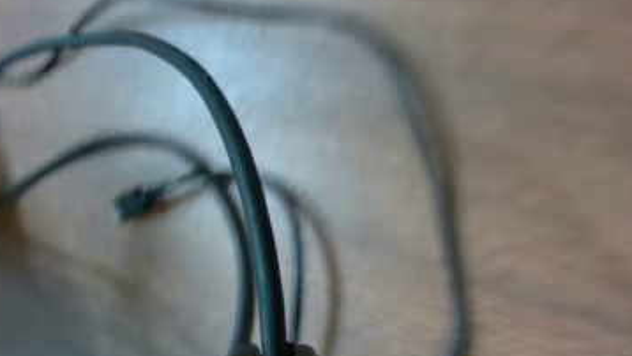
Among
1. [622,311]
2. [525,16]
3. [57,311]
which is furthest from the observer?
[57,311]

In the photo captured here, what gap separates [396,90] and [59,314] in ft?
0.573

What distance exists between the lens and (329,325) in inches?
7.76

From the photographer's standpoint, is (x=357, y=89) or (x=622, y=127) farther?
(x=357, y=89)

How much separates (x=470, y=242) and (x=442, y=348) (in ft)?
0.111

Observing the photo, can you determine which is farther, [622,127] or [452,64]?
[452,64]

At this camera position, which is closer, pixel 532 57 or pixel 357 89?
pixel 532 57

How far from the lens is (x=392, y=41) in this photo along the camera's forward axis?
0.659ft

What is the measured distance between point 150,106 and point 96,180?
0.138 ft

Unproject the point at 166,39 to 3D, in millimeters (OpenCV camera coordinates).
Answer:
(-65, -60, 243)

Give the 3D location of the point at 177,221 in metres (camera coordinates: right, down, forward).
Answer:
(-0.056, 0.017, 0.228)

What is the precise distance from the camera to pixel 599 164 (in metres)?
0.170

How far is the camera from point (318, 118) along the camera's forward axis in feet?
0.684

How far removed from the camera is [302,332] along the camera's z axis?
20.1cm

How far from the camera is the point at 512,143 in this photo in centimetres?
18.1

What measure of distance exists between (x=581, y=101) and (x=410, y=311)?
0.083 meters

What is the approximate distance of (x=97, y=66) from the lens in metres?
0.257

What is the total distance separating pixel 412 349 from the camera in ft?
0.607

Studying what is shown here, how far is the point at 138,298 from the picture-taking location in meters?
0.231

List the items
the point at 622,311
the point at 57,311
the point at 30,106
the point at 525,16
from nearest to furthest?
1. the point at 622,311
2. the point at 525,16
3. the point at 57,311
4. the point at 30,106

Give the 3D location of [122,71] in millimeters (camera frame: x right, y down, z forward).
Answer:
(-87, -48, 251)

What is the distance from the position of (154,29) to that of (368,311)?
0.151 meters

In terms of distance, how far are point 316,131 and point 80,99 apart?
0.402 ft
